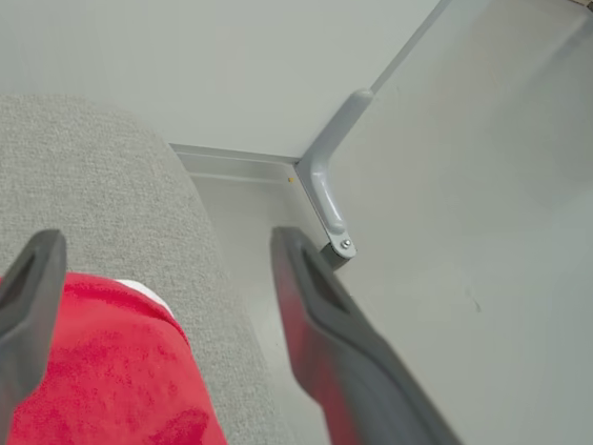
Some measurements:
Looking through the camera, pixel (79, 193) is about 0.268 m away.
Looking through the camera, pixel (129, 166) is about 0.305 m away.
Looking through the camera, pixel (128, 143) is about 0.319 m away.
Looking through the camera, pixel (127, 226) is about 0.277 m away.
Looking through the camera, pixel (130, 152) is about 0.314 m away.
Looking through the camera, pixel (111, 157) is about 0.300 m away.
